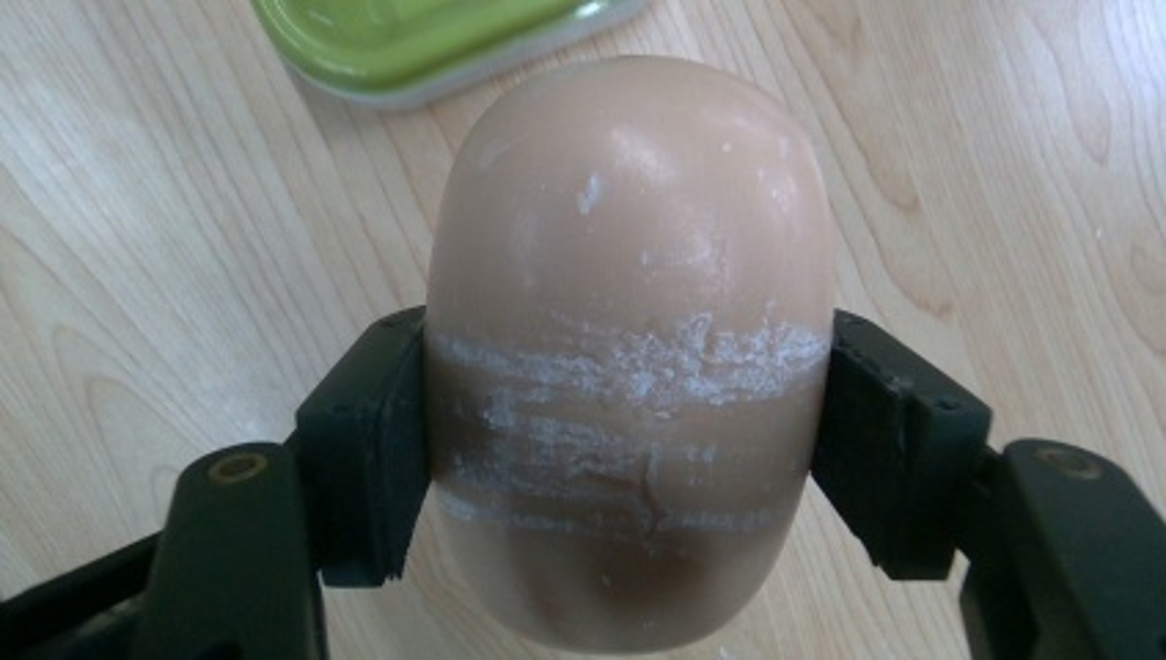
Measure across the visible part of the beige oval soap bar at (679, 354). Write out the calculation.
Actual size ~ 4.8 cm
Opposite edges: (427, 354), (826, 354)
Size in pixels = 826 - 427 = 399 px
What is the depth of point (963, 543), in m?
0.067
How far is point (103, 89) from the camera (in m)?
0.145
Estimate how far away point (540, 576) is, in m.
0.075
